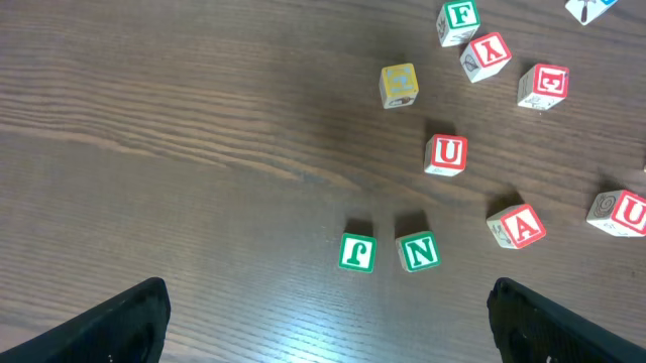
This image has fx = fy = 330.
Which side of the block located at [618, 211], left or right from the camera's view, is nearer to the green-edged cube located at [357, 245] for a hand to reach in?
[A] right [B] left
B
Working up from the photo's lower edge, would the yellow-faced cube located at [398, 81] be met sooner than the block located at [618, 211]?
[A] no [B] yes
A
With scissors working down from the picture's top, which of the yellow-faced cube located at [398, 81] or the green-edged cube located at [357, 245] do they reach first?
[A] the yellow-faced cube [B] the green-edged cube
A
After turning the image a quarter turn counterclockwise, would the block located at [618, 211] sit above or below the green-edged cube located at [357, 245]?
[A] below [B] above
B
